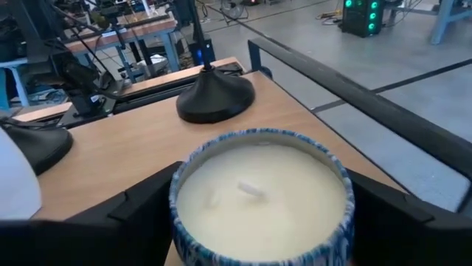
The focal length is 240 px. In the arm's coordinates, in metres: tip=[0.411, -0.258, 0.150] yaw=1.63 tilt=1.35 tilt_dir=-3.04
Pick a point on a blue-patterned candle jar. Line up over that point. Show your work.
Blue-patterned candle jar: at (262, 195)
Spot straight below the gripper: (258, 173)
Gap right in the picture ≈ 0.002 m
Gap up in the picture ≈ -0.025 m
Picture right, in the arm's axes = (cos(yaw), sin(yaw)) = (cos(1.63), sin(1.63)) = (-0.059, 0.998)
Picture up, in the arm's axes = (-sin(yaw), cos(yaw)) = (-0.998, -0.059)
Move = gap right * picture right + gap up * picture up = 0.002 * (-0.059, 0.998) + (-0.025) * (-0.998, -0.059) = (0.025, 0.003) m
New position = tip + move = (0.411, -0.258) + (0.025, 0.003) = (0.436, -0.255) m
Distance to move = sqrt(0.025^2 + 0.003^2) = 0.025 m
Lined up before the move (within 0.02 m)? 0.025 >= 0.02, so no
